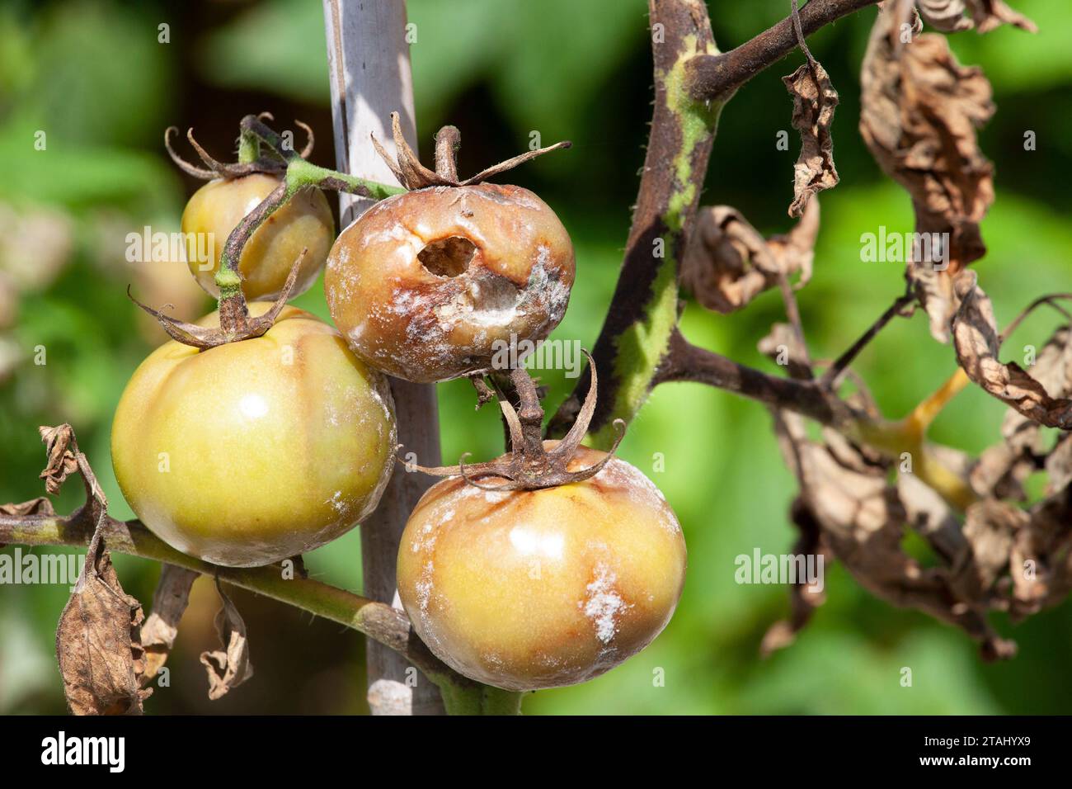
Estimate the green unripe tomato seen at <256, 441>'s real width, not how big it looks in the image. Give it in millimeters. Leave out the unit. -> 61
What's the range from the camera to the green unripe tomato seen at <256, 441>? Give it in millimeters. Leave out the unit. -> 352
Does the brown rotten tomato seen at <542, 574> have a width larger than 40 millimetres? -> Yes
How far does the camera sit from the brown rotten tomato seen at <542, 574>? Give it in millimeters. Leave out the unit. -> 344
